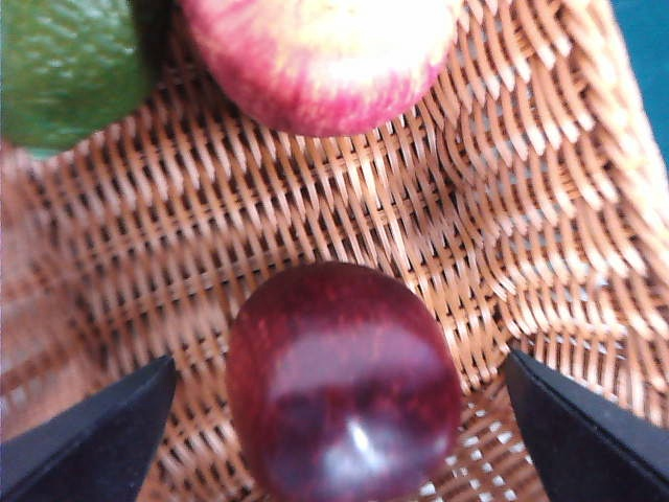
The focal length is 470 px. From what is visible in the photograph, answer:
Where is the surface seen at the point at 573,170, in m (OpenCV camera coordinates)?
(0.064, -0.022, 0.133)

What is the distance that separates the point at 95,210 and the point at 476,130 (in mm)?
124

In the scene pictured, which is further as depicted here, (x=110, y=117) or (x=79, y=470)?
(x=110, y=117)

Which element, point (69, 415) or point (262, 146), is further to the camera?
point (262, 146)

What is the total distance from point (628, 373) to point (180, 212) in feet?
0.477

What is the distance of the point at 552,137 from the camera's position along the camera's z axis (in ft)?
0.440

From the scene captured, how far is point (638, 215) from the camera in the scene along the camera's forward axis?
0.124m

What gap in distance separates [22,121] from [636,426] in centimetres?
14.9

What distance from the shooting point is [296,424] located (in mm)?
103

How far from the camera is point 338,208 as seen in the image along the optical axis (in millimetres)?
164

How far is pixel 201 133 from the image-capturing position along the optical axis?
0.512ft

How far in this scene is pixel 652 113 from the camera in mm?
189

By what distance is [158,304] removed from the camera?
0.156 m

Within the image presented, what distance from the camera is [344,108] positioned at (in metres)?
0.108

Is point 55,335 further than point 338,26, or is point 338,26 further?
point 55,335

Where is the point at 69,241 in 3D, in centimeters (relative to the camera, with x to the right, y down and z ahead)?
(-8.6, -0.3, 15.0)

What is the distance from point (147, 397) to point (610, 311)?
0.415 feet
